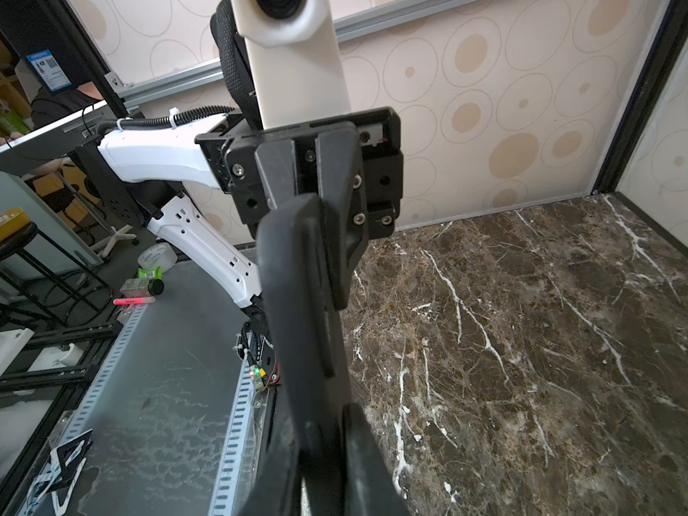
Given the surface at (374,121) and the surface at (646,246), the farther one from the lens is the surface at (646,246).
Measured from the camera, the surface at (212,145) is 25.4cm away.
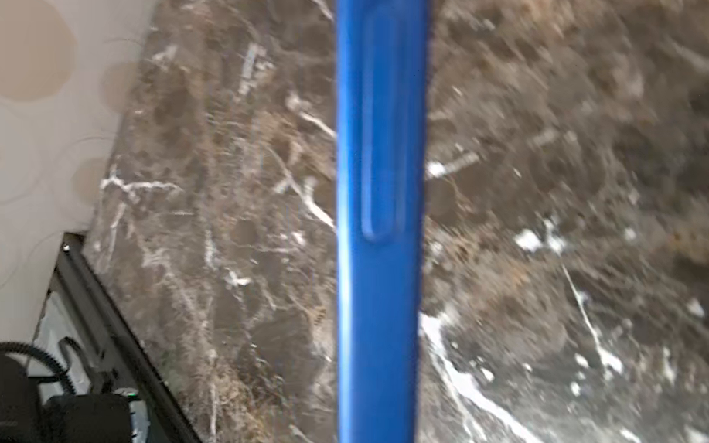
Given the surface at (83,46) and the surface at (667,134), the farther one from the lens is the surface at (83,46).
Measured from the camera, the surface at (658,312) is 18.0cm away.
